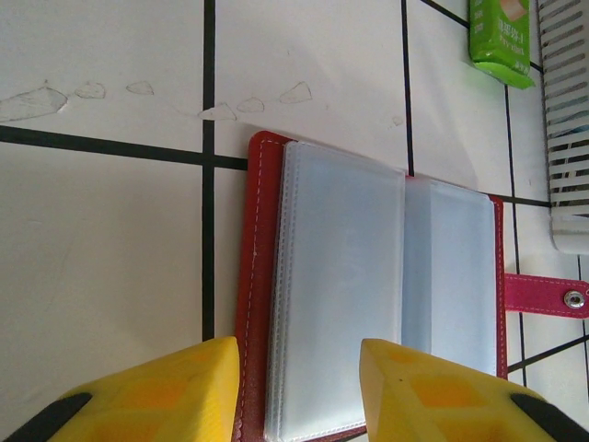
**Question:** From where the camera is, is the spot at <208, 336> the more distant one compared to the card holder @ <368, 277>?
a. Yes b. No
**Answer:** b

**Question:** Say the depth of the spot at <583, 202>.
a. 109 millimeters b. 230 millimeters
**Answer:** b

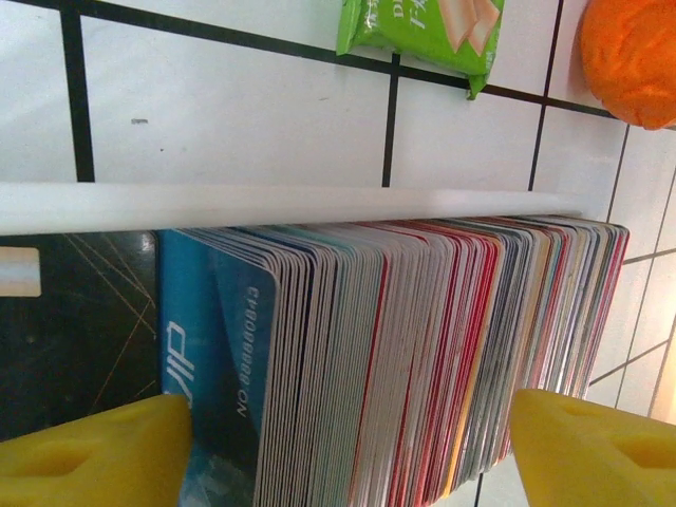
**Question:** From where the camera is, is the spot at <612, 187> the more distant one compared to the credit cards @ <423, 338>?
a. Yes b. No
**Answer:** a

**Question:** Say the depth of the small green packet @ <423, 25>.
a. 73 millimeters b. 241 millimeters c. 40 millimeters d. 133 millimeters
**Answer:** d

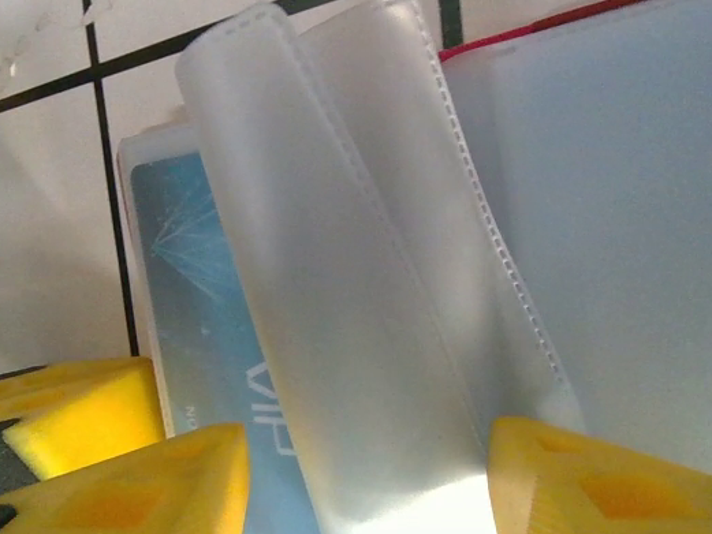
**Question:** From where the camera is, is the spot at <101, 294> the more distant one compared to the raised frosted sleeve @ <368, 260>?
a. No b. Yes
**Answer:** b

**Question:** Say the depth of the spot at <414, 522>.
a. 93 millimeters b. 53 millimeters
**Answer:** a

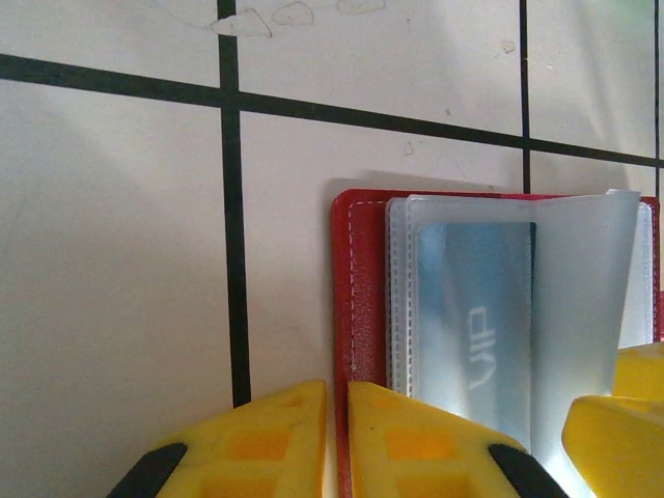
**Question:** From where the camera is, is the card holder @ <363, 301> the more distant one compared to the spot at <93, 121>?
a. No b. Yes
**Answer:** b

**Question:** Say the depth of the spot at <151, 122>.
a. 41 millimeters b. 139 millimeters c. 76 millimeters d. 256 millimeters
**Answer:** c

